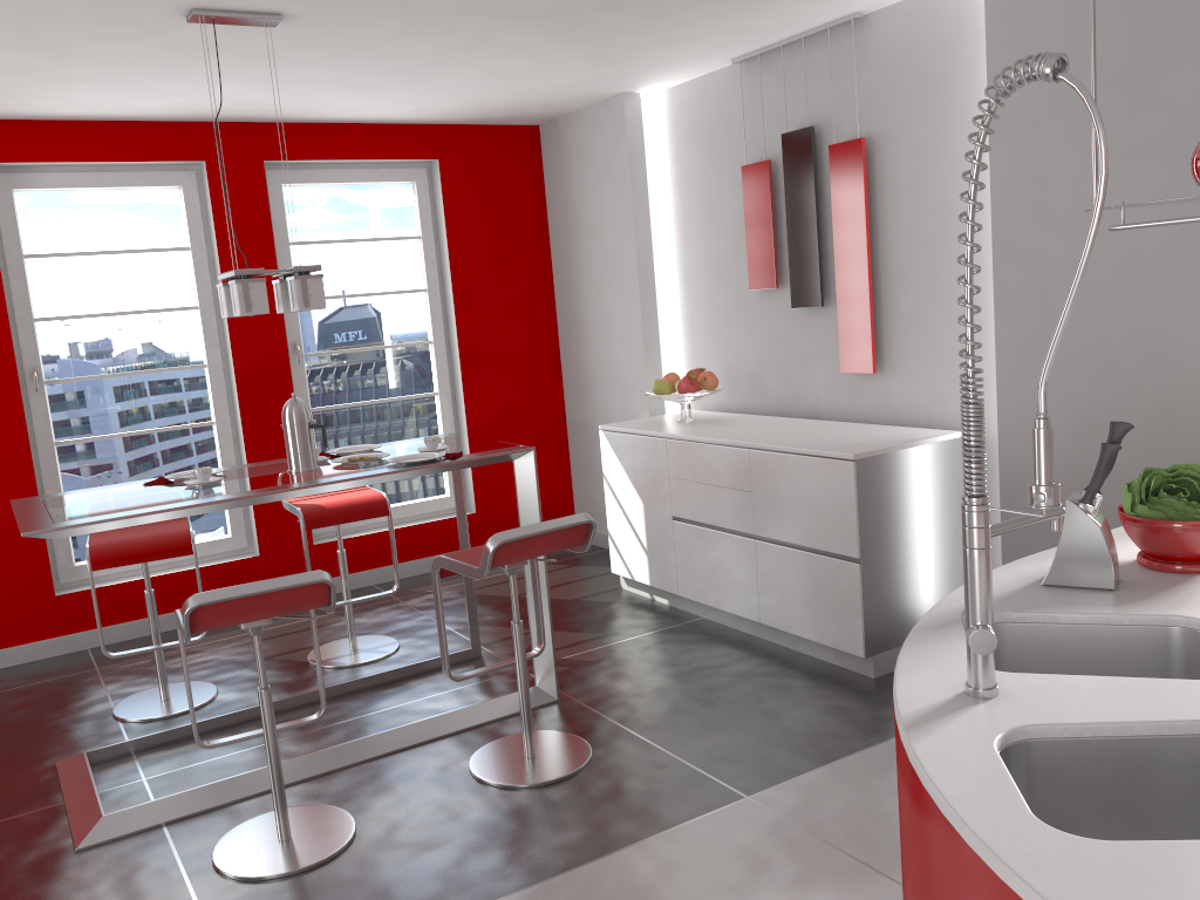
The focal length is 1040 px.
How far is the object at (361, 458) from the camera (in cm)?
391.5
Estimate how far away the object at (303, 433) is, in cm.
380.5
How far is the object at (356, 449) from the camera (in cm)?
419.8
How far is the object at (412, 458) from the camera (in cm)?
378.7
